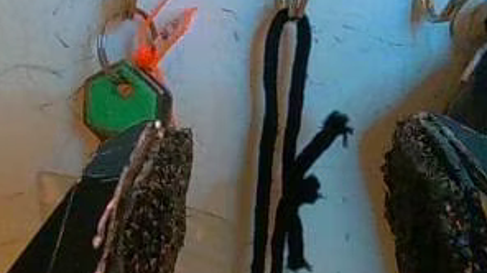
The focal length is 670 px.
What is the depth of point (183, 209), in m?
0.112
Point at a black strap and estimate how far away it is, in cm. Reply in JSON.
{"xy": [300, 188], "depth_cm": 15.2}
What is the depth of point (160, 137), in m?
0.103
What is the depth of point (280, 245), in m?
0.154
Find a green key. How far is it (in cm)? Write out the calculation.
Position in the image: (124, 97)
Opposite edges: (84, 108), (163, 85)
Size in pixels = √((163 − 84)² + (108 − 85)²) = 82 px
True size ≈ 1.7 cm
Depth = focal length × true size / size in pixels = 670 × 1.7 / 82 = 13.9 cm
